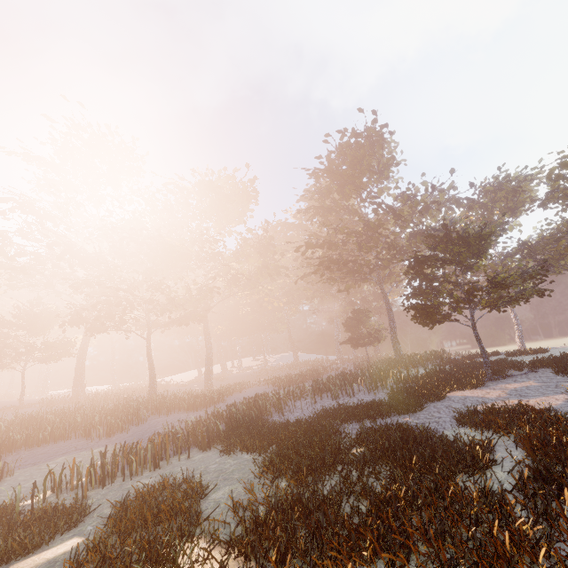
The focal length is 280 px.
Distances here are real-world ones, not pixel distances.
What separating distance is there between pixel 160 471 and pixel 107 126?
5084 centimetres

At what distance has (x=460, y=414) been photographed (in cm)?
960

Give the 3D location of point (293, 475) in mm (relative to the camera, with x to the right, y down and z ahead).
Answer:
(236, 4835, 7180)

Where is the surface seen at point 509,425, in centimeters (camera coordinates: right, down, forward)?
(623, 391, 784)

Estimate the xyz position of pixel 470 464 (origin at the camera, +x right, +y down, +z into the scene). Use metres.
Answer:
(4.11, 3.98, 6.25)

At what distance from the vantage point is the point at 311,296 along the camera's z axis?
53.2 m

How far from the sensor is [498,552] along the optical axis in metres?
3.95

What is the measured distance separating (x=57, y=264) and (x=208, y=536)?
39.7 m

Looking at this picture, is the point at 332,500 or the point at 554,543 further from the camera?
the point at 332,500

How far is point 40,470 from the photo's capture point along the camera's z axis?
50.5 feet

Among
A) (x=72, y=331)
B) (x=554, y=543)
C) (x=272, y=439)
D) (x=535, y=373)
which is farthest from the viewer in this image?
(x=72, y=331)

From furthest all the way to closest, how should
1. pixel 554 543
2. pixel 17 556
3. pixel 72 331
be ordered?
pixel 72 331, pixel 17 556, pixel 554 543

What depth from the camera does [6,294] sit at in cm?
5438

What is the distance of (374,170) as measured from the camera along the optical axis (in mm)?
32656

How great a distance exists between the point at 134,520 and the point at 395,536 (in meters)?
5.70

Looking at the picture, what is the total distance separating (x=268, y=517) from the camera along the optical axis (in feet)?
18.0

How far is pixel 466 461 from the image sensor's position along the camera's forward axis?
6.38m

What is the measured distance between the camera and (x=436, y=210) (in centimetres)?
2823

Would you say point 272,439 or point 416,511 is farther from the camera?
point 272,439

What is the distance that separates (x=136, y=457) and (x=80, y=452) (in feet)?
37.7

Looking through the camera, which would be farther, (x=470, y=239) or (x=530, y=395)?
(x=470, y=239)

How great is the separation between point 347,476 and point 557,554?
12.5 ft

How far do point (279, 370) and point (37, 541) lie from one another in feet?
168
